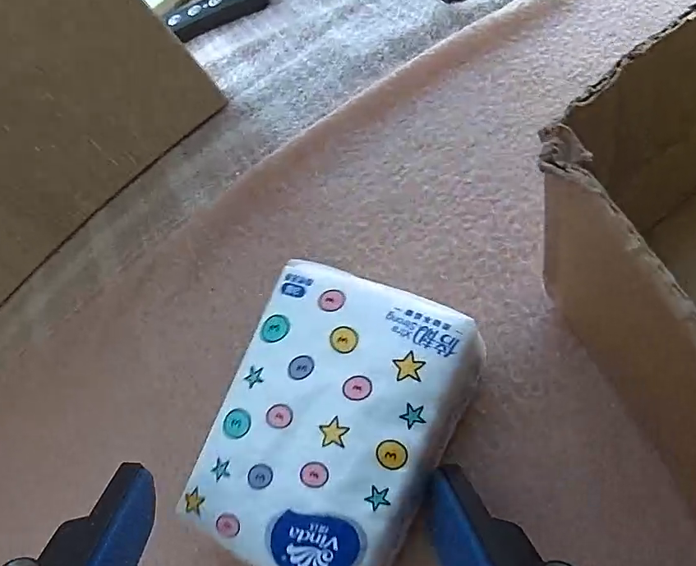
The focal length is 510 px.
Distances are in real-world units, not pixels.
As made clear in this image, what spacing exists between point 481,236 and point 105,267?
0.517ft

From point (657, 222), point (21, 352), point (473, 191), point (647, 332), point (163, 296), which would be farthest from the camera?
point (21, 352)

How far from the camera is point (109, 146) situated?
217 millimetres

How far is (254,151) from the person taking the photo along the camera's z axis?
198 millimetres

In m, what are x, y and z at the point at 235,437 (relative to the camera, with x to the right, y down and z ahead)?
(-0.026, 0.036, 0.113)

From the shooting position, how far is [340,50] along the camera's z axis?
20.7 cm

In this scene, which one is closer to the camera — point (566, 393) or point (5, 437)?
point (566, 393)

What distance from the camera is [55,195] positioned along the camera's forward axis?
21.9 centimetres

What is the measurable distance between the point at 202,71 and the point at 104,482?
0.18m

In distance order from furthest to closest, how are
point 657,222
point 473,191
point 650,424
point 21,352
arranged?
point 21,352 > point 473,191 > point 657,222 > point 650,424

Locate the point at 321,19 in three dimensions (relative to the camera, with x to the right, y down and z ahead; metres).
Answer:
(-0.009, -0.129, 0.224)

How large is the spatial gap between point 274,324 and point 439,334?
40 mm

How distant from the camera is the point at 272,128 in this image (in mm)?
200

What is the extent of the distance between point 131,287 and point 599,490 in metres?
0.18

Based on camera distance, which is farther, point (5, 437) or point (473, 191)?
point (5, 437)

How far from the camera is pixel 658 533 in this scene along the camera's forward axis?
9.8 cm

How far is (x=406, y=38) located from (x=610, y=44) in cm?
8.4

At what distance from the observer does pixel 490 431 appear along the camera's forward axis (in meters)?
0.12

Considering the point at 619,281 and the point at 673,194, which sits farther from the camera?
the point at 673,194

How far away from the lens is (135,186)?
0.22 m

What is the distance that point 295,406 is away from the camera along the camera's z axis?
11.3 centimetres

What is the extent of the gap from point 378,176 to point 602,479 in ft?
0.38

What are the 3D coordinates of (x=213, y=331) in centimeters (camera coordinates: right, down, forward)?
(-4.6, 1.6, 16.9)
